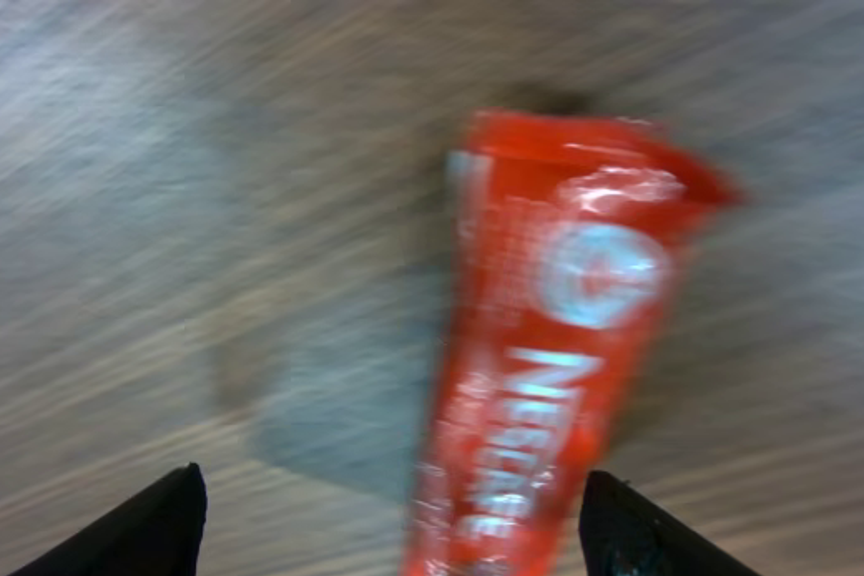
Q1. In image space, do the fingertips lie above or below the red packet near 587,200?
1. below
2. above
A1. 1.

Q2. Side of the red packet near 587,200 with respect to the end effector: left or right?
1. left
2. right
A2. 2.

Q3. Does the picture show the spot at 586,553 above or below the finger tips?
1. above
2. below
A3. 2.

